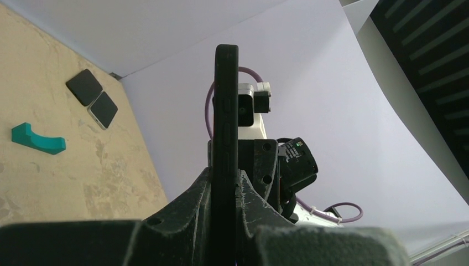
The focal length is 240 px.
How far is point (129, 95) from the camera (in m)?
0.936
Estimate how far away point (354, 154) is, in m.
0.844
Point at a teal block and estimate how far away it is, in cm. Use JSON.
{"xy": [51, 145], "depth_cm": 41.5}
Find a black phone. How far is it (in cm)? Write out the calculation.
Location: (103, 107)
Opposite edges: (95, 100), (112, 119)
Apparent size = √((112 − 95)² + (119 − 100)²) = 25 px
Real size ≈ 6.8 cm
Distance from the camera = focal length × real size ÷ apparent size = 240 × 6.8 ÷ 25 = 65.3 cm
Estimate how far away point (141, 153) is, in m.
0.797
